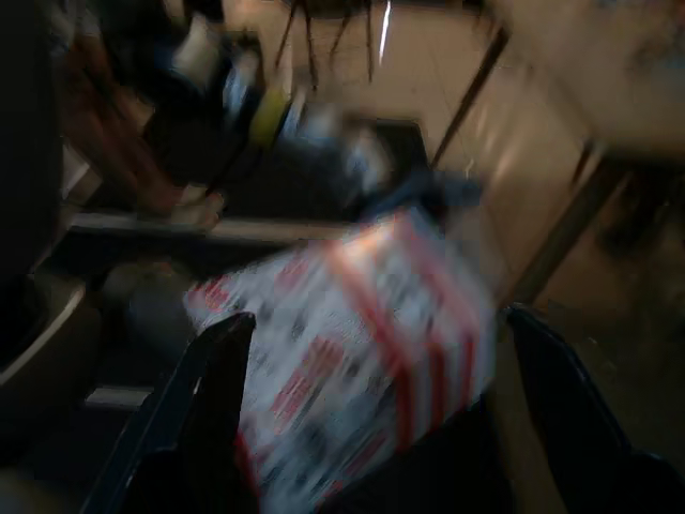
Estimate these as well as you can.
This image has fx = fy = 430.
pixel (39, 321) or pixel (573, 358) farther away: pixel (39, 321)
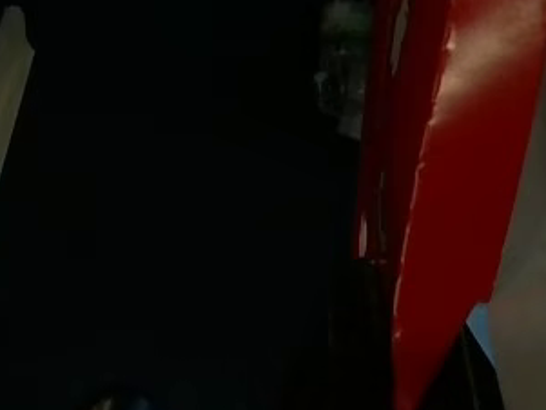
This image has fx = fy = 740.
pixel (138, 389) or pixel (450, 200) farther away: pixel (138, 389)
